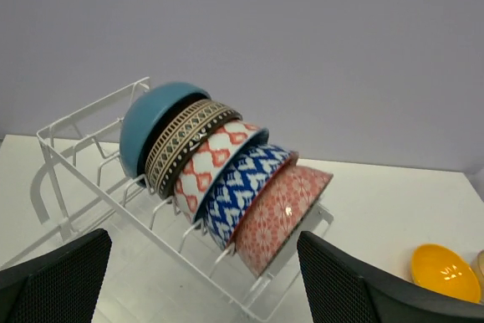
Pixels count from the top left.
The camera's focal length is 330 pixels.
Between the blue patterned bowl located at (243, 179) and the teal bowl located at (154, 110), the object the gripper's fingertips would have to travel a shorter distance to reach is the blue patterned bowl.
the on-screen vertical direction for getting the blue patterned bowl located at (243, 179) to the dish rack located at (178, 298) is down
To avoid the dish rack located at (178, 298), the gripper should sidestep right.
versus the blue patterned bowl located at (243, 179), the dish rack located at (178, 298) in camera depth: farther
